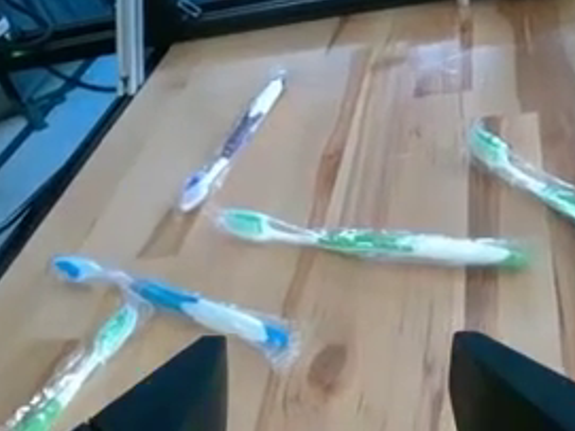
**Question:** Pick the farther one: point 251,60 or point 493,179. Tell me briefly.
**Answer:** Given point 251,60 and point 493,179, the farther one from the lens is point 251,60.

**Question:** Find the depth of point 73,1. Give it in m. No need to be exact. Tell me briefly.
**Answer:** The camera is separated from point 73,1 by 3.19 meters.

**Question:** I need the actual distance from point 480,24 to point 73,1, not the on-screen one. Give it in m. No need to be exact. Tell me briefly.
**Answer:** distance from point 480,24 to point 73,1 is roughly 2.96 meters

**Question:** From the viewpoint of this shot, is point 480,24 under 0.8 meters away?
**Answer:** Yep

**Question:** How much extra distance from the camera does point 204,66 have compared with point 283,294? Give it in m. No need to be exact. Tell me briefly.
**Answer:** Subtracting the depth of point 283,294 from that of point 204,66 gives 0.28 meters.

